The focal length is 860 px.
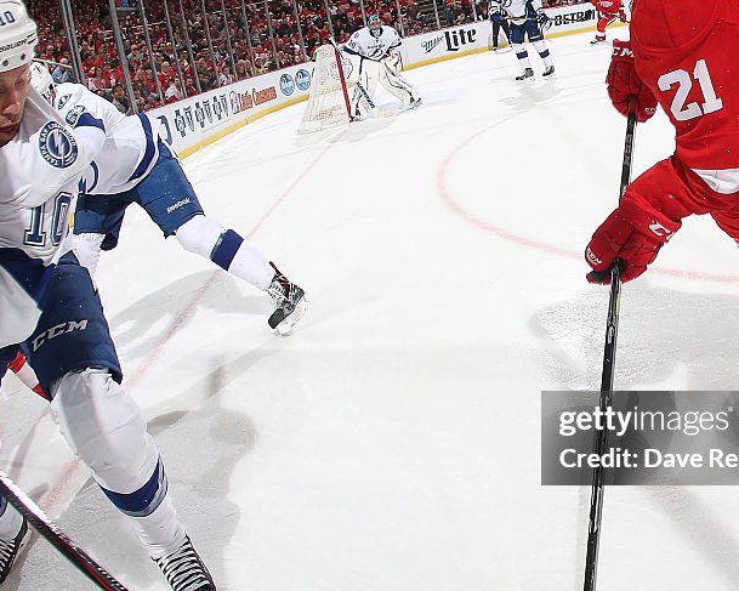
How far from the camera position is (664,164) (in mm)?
2166

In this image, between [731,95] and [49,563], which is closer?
[731,95]

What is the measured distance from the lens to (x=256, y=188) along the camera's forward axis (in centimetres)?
664

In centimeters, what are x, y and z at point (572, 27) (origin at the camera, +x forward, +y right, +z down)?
(1522, 365, -483)

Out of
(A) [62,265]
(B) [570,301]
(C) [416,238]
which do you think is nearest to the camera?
(A) [62,265]

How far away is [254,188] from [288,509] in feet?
14.9

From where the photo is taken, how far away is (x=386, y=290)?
155 inches

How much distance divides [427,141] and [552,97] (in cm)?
183

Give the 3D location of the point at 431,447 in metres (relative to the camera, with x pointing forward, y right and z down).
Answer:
(2.56, 0.18, 0.45)

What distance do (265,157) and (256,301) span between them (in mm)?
4174

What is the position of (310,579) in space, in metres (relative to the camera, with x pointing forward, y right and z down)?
(2.08, -0.14, 0.67)

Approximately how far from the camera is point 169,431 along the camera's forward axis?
2.94m

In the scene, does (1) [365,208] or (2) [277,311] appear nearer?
(2) [277,311]

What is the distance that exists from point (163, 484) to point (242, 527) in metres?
0.45

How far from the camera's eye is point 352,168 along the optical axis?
6.70 metres

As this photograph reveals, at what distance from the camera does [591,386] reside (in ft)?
9.10

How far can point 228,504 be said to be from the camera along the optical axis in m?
2.45

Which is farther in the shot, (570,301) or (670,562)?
(570,301)

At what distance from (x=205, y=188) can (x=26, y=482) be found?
457 centimetres

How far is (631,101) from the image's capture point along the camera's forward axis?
8.92 feet

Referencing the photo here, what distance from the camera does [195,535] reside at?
232 cm

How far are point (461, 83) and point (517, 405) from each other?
8771mm

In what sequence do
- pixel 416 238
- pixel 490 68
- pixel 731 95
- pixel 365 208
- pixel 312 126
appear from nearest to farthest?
pixel 731 95 → pixel 416 238 → pixel 365 208 → pixel 312 126 → pixel 490 68
